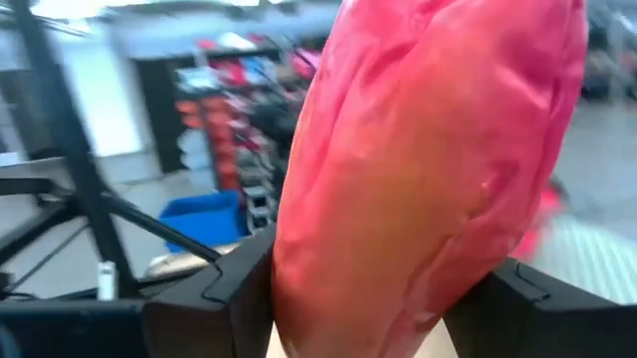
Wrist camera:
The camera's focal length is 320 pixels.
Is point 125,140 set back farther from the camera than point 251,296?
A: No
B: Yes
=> B
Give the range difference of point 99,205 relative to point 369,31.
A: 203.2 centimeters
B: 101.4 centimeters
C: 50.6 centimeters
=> C
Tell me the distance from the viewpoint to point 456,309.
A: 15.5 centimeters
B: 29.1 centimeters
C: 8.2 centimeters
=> C
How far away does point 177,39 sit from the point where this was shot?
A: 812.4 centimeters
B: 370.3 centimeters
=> B
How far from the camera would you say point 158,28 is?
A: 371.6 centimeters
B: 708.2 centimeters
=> A
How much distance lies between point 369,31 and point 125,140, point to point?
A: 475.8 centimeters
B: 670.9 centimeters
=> A
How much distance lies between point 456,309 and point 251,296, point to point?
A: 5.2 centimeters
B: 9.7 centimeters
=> A
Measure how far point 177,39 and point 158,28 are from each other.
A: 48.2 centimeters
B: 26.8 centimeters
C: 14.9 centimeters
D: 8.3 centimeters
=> B
